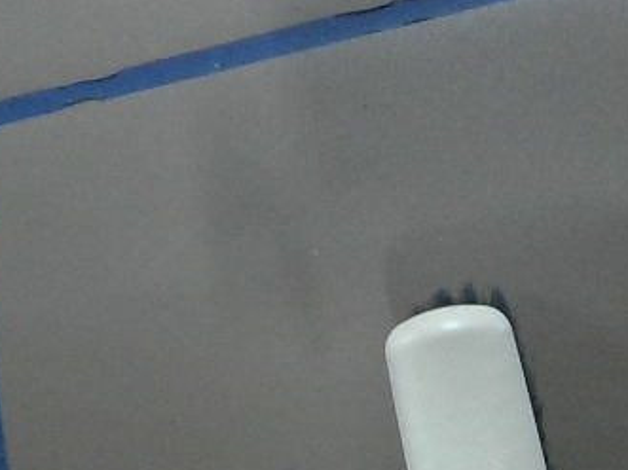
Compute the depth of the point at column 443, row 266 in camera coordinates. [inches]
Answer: 12.3
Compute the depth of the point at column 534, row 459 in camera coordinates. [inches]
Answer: 9.8
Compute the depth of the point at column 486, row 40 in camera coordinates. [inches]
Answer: 12.3
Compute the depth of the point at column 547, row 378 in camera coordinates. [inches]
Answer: 11.8
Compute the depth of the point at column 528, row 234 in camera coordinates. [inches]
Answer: 12.0
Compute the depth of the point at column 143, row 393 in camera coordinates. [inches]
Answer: 13.4
